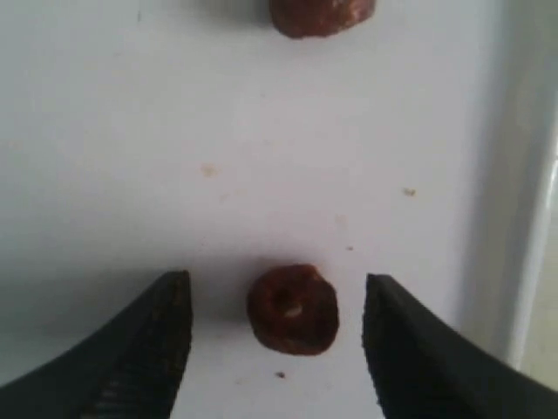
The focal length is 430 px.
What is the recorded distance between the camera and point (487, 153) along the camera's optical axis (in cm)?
13.1

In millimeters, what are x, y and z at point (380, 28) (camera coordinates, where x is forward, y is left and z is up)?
(114, -27, 43)

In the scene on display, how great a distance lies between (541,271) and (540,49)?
0.247ft

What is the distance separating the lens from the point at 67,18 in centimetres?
10.0

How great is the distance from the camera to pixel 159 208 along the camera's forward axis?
116 mm

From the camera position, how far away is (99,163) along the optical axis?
0.361 ft

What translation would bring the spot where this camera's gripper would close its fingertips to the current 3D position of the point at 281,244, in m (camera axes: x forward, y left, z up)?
(0.007, 0.001, 0.016)

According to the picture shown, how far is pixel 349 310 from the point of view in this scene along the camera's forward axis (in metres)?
0.138

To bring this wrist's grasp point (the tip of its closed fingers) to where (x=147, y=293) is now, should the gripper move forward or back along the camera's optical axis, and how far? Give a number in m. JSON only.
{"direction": "back", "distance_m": 0.020}

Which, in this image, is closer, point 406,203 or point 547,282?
point 406,203

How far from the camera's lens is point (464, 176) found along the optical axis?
132mm

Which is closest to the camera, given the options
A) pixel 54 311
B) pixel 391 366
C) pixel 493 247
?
pixel 391 366

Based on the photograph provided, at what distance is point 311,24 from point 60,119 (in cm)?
6.4

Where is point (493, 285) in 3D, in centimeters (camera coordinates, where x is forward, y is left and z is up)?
(14.4, -7.2, -3.2)

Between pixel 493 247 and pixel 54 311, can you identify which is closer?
pixel 54 311

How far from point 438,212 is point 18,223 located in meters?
0.118

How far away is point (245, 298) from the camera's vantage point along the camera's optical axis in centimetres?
12.9

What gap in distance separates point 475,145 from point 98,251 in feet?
0.369

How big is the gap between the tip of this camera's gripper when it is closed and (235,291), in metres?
0.016

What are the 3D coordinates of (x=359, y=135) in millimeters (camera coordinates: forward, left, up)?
(122, -23, 15)

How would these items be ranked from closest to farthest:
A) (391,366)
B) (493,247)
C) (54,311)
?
1. (391,366)
2. (54,311)
3. (493,247)

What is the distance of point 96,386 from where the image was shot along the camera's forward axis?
2.57 inches

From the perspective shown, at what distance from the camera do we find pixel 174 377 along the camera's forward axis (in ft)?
0.343

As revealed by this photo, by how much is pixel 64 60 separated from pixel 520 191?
133 millimetres

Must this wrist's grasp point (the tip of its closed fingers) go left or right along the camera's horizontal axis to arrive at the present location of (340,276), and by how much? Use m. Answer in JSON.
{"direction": "right", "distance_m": 0.018}

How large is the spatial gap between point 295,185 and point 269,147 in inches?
0.53

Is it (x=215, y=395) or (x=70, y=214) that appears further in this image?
(x=215, y=395)
